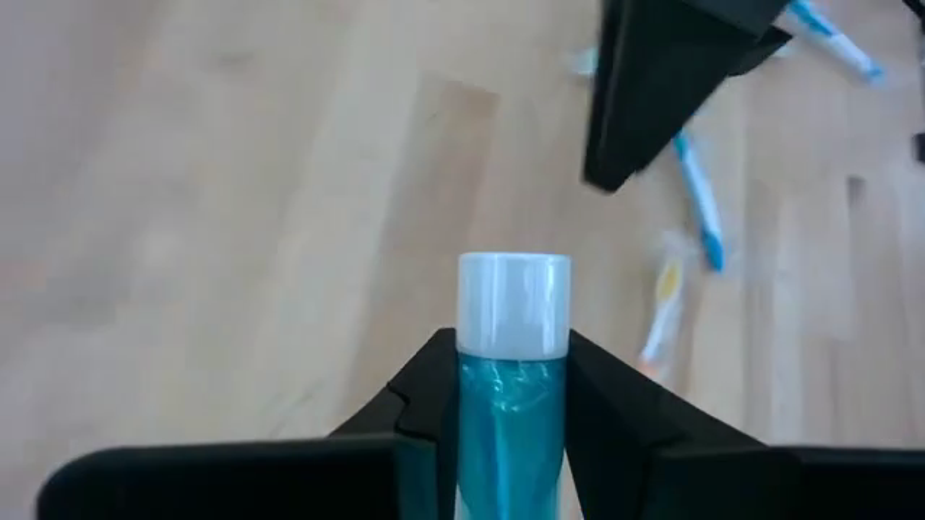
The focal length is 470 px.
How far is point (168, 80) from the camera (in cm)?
23.3
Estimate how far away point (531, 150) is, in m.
0.279
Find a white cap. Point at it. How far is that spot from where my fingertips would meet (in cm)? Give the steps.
Where the fingertips would meet: pixel (509, 346), depth ≈ 11.0 cm
White cap: pixel (513, 301), depth ≈ 8.8 cm
Ahead = object depth - fingertip depth = 8.8 - 11.0 = -2.2 cm
Right of the fingertips ≈ -0.1 cm
Down from the fingertips ≈ -1.2 cm
Distance = √(ahead² + right² + down²) = √((-2.2)² + (-0.1)² + (-1.2)²) = 2.5 cm
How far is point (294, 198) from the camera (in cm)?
23.6
